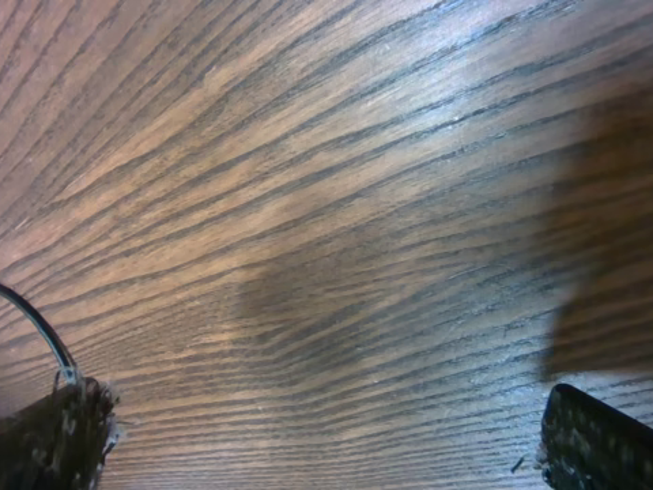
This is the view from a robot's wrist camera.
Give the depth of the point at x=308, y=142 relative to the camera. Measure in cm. 11.2 cm
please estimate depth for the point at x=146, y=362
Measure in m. 0.171 m
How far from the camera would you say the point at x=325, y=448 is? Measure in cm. 14.5 cm
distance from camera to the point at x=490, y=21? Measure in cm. 8.7 cm
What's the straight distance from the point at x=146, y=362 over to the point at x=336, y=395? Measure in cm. 8.1 cm
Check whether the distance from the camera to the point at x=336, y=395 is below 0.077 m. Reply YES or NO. NO
